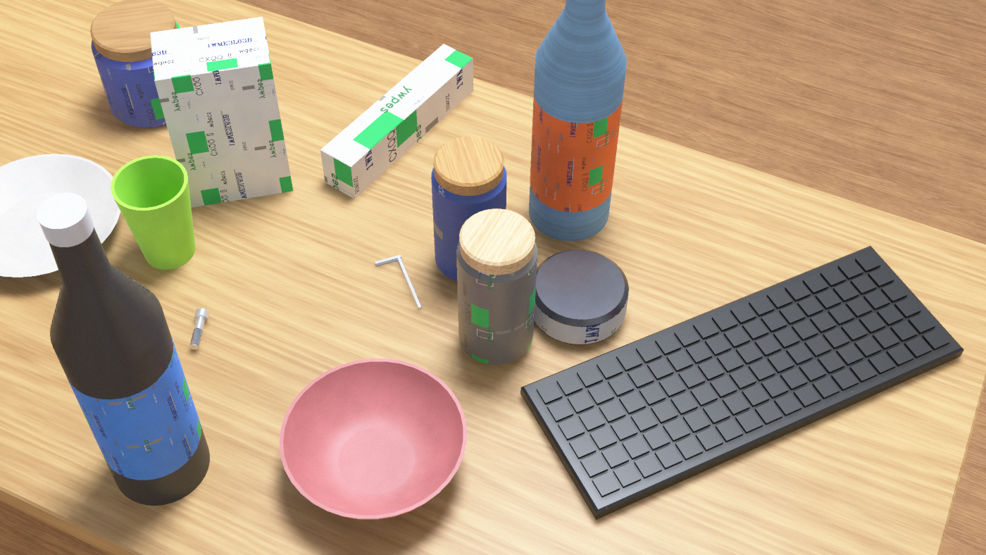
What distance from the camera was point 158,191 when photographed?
43.20 inches

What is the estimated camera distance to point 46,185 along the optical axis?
1.16 metres

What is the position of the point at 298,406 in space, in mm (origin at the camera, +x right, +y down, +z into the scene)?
(-154, 103, 972)

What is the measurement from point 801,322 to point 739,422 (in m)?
0.12

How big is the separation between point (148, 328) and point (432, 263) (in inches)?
13.56

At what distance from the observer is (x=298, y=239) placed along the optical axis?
1.13 m

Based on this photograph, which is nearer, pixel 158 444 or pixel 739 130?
pixel 158 444

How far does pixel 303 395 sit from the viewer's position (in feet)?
3.20

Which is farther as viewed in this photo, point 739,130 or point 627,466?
point 739,130

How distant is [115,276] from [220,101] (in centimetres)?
30.6

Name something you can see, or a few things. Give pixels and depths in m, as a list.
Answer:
- jar (130, 58): 1.152 m
- box (222, 110): 1.073 m

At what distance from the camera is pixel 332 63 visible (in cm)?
128.7

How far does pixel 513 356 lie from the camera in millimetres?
1033

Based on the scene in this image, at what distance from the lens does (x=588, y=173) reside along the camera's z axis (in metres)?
1.06

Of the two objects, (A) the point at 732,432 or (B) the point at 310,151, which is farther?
(B) the point at 310,151

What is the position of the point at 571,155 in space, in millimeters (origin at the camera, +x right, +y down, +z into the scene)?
(67, -105, 1046)

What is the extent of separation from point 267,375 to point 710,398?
1.216 ft

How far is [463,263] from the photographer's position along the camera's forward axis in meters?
0.96
